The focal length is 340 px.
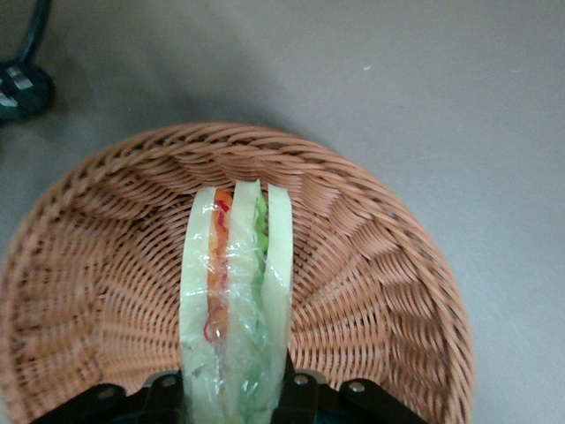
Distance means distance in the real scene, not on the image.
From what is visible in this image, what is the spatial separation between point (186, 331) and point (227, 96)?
0.166m

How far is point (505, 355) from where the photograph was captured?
24.6 centimetres

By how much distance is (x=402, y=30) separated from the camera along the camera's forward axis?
0.223 m

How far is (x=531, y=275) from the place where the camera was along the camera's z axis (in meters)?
0.237

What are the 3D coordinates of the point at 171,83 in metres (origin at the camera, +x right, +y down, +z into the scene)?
(-0.080, -0.094, 0.240)

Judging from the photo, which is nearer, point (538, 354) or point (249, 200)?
point (249, 200)

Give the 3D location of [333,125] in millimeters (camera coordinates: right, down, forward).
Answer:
(33, -62, 235)

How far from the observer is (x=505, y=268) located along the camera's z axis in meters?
0.238

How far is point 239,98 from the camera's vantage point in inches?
9.35

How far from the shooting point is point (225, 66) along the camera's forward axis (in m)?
0.235

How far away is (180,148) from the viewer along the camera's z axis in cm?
18.1

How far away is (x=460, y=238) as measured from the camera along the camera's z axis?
238 mm

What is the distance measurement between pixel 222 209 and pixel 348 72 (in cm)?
13.5

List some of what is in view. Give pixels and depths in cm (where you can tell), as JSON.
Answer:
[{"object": "woven basket", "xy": [371, 266], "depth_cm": 22.2}, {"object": "clear-wrapped wedge", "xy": [233, 300]}]

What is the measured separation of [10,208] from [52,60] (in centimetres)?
11.5

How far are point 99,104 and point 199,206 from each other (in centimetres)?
14.5

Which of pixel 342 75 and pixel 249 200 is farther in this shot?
pixel 342 75
